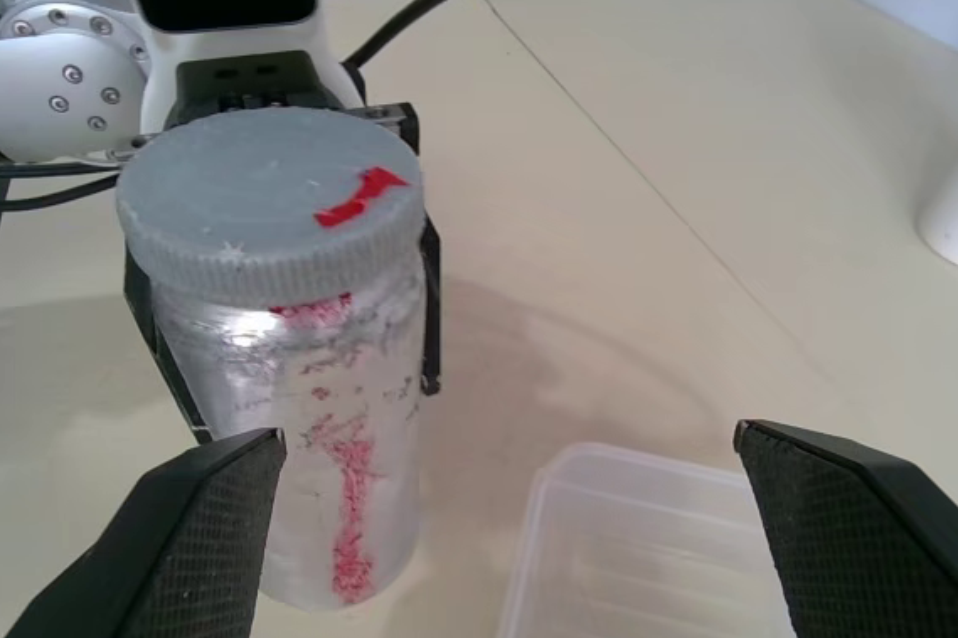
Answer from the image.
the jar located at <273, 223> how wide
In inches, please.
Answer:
Close to 1.8in.
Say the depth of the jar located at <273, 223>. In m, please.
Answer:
Depth: 0.100m.
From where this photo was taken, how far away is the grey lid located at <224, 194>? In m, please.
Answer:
The grey lid located at <224, 194> sits about 0.104m away.
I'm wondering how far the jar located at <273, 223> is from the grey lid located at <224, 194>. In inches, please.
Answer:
roughly 0.4in
